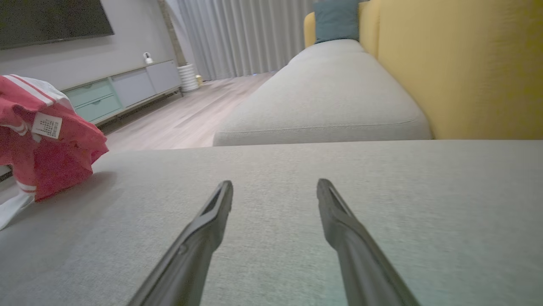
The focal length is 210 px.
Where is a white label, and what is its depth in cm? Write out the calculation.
Location: (47, 125)
Edge pixels: (44, 135), (50, 115)
Size in the image = √((50 - 44)² + (135 - 115)²) = 21 px
Physical size ≈ 2.6 cm
Depth = focal length × physical size / size in the image = 210 × 2.6 / 21 = 26.0 cm
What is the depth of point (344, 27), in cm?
214.2
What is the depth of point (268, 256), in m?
0.17
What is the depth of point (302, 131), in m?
0.50
